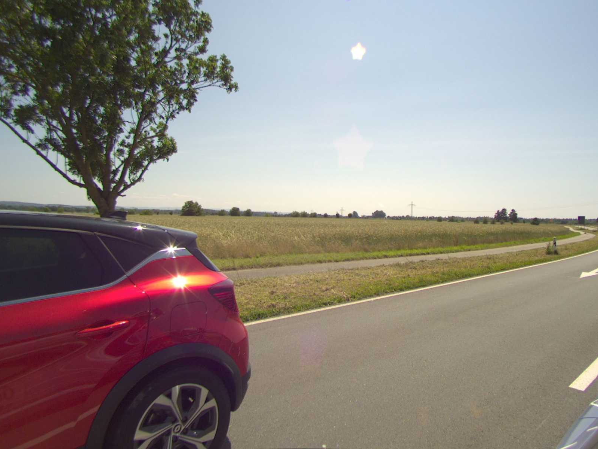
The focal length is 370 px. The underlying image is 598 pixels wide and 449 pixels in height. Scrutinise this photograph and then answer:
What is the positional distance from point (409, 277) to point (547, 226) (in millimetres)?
51065

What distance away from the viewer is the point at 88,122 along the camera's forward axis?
10.9 metres

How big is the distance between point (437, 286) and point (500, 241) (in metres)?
26.0

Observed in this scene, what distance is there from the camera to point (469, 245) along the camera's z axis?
27547 millimetres

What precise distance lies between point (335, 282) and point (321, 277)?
0.94m

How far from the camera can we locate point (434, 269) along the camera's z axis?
41.8 feet

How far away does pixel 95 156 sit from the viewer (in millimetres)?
11458

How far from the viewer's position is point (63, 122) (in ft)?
37.3

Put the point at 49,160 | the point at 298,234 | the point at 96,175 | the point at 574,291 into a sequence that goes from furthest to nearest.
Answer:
the point at 298,234 → the point at 96,175 → the point at 49,160 → the point at 574,291

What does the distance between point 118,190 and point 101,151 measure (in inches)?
58.7

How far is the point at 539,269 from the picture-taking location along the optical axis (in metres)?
13.0

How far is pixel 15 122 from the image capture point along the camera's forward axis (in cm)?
1141

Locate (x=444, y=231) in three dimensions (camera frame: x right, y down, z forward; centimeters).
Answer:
(1058, 50, 2679)

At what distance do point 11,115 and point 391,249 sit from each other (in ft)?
60.2

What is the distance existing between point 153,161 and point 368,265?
29.1 ft

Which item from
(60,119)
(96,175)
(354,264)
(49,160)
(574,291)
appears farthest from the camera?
(354,264)

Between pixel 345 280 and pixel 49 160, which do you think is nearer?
pixel 345 280

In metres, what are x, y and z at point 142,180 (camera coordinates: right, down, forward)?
(-5.47, -1.48, 13.10)

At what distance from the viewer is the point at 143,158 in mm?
12863

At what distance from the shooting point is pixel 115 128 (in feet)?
36.6

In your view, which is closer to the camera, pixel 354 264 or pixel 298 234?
pixel 354 264

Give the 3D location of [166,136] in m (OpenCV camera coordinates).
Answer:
(-4.86, -3.12, 13.64)
